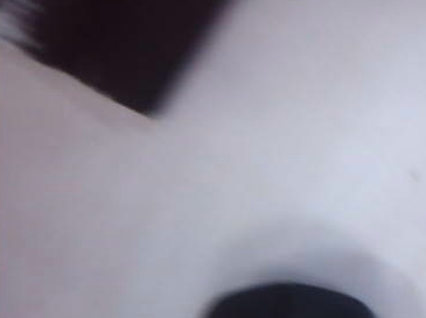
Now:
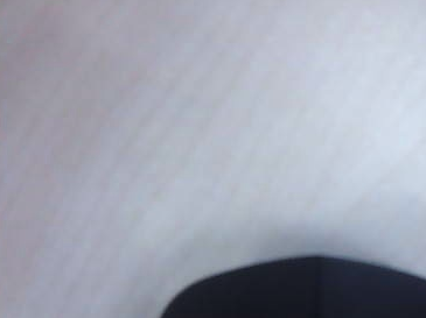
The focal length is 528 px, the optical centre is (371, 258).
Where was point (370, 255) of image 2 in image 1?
[313, 276]
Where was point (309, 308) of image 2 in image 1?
[267, 307]
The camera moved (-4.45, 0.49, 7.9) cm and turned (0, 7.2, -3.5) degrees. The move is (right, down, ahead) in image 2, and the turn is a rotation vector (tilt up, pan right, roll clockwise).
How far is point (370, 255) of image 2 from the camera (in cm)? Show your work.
In image 1: (313, 276)
Lens distortion: small
Without the rotation = (313, 276) rotated by (0, -7.2, 3.5) degrees = (244, 271)
Disparity in x = 244 - 370 = -126 px
Pixels from centre = 244 - 371 = -127 px
Depth = (focal length * move right - pixels from centre * move ahead) / disparity = (528 * (-4.45) - (-127) * 7.9) / (-126) = (-2349.6 - (-1003.3)) / (-126) = -1346.3 / (-126) = 10.7 cm
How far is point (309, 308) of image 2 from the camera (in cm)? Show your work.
In image 1: (267, 307)
Lens distortion: small
Without the rotation = (267, 307) rotated by (0, -7.2, 3.5) degrees = (193, 300)
Disparity in x = 193 - 309 = -116 px
Pixels from centre = 193 - 371 = -178 px
Depth = (focal length * move right - pixels from centre * move ahead) / disparity = (528 * (-4.45) - (-178) * 7.9) / (-116) = (-2349.6 - (-1406.2)) / (-116) = -943.4 / (-116) = 8.1 cm
